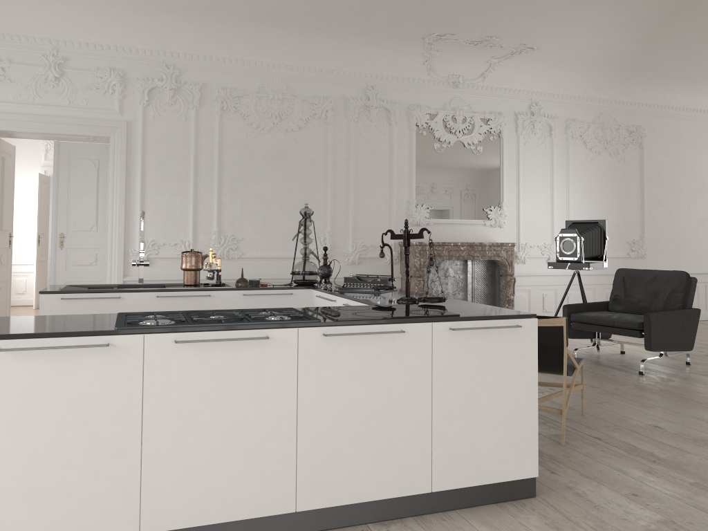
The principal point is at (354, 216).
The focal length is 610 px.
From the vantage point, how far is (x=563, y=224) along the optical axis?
9095 millimetres

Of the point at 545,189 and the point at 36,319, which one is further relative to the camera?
the point at 545,189

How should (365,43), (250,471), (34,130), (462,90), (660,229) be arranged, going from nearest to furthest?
(250,471) → (34,130) → (365,43) → (462,90) → (660,229)

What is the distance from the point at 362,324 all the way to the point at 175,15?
548 cm

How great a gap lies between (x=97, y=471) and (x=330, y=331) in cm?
104

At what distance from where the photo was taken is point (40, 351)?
2254 mm

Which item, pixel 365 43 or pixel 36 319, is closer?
pixel 36 319

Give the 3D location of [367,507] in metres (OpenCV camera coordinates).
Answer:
(0.06, 1.28, 2.68)

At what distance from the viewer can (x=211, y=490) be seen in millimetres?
2444

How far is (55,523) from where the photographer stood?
2.25 meters

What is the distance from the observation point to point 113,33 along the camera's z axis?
700cm

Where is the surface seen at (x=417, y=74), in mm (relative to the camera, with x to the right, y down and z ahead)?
(862, -1939, 8328)

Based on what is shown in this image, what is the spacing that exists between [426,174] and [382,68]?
1548 millimetres

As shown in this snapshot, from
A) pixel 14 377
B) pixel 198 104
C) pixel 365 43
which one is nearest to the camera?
pixel 14 377

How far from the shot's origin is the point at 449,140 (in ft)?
27.8

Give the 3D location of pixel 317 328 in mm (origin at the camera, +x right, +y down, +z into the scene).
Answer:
(-158, 480, 2616)

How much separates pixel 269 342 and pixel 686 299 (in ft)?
17.4

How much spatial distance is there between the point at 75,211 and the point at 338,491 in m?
5.90

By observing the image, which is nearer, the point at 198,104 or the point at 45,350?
the point at 45,350

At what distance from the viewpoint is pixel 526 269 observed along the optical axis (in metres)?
8.85

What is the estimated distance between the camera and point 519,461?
2.93 m

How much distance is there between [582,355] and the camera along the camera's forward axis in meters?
6.78

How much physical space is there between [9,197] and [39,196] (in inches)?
143
